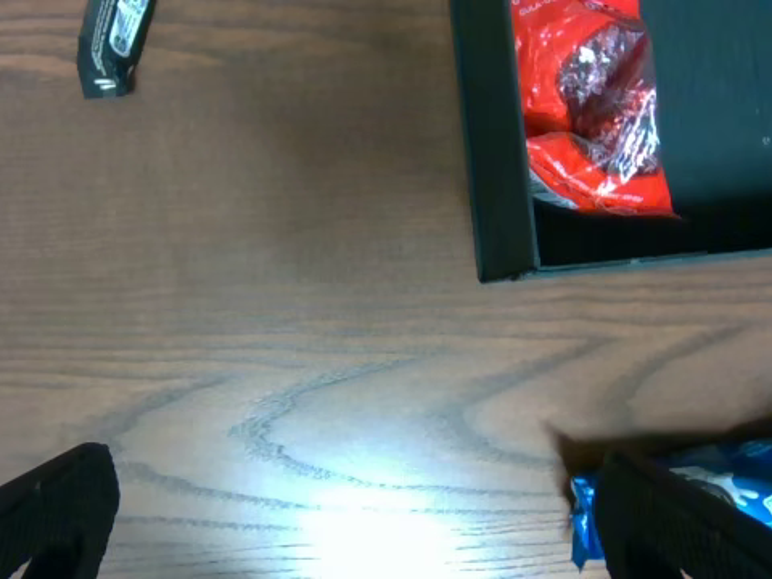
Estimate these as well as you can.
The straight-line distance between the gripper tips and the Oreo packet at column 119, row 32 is 28 cm.
